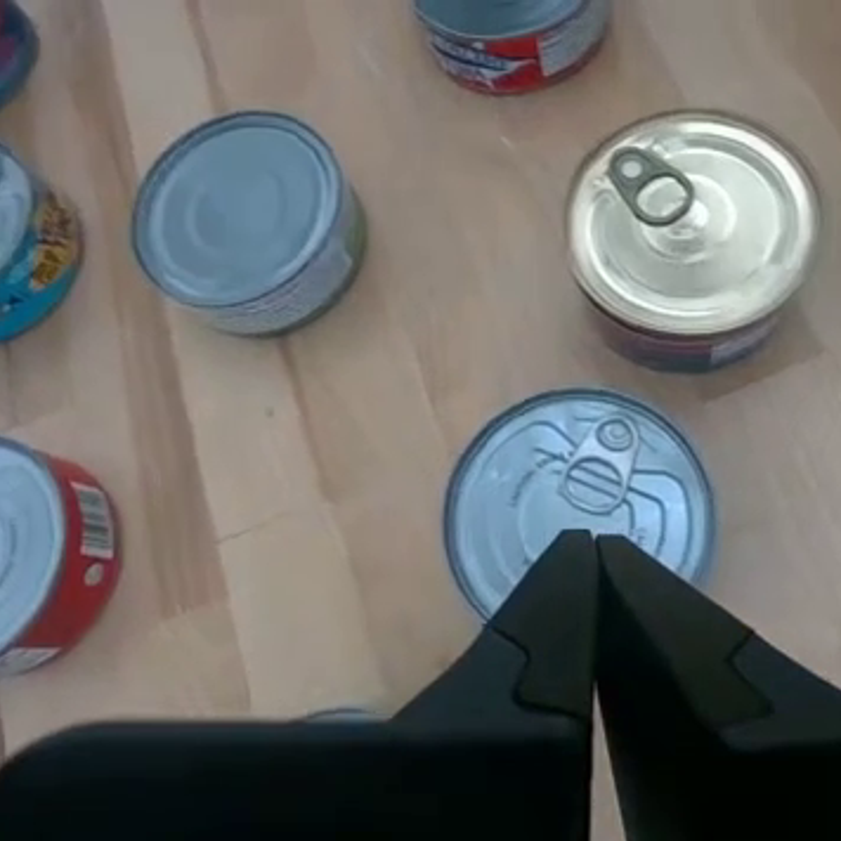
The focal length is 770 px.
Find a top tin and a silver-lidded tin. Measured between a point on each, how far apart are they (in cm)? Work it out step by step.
Top tin: pixel (579, 461), depth ≈ 24.8 cm
Silver-lidded tin: pixel (249, 225), depth ≈ 29.2 cm
Gap in the image plane ≈ 15.3 cm
Depth gap = 29.2 - 24.8 = 4.4 cm
Straight-line distance = √(gap in the image plane² + depth gap²) = √(15.3² + 4.4²) = 15.9 cm
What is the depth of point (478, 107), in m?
0.33
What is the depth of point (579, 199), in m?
0.26
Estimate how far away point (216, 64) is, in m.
0.36
